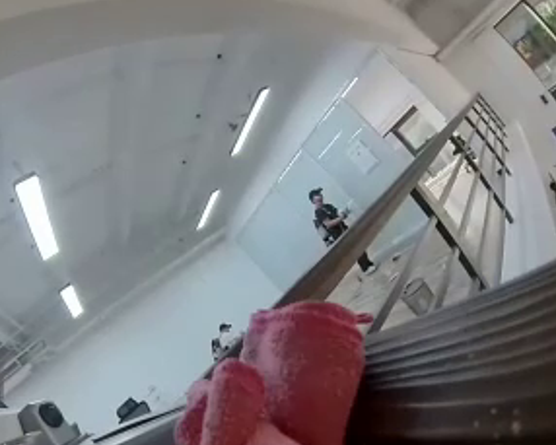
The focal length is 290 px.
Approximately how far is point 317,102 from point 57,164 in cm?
385.2

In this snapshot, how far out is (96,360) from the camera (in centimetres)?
397.3

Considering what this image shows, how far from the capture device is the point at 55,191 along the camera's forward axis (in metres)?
3.093

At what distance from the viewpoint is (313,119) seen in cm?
500.6

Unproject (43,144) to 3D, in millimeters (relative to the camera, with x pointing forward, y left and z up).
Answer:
(2572, 2344, 947)

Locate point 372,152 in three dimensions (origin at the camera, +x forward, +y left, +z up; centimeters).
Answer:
(458.8, -142.8, 109.4)

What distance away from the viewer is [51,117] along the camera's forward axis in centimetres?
246.6

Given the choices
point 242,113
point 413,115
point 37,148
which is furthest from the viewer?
point 413,115

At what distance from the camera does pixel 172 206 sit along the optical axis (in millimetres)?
6282

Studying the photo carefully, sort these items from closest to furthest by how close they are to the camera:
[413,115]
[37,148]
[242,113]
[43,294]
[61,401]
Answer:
1. [37,148]
2. [61,401]
3. [43,294]
4. [242,113]
5. [413,115]

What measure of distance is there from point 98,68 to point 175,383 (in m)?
4.619

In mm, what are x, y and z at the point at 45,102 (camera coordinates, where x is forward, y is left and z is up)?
(2304, 2077, 1261)

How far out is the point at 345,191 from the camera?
5.051m

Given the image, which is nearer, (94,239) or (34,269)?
(34,269)

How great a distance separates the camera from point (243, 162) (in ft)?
19.723

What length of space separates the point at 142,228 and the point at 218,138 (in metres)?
2.236

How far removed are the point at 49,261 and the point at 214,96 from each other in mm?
3541

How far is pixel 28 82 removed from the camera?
2.027 meters

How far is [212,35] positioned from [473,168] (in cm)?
321.8

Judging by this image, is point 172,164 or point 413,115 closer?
point 172,164

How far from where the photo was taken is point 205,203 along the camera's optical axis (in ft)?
20.296

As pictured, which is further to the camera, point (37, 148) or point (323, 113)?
point (323, 113)

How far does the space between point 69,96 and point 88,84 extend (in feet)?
0.747
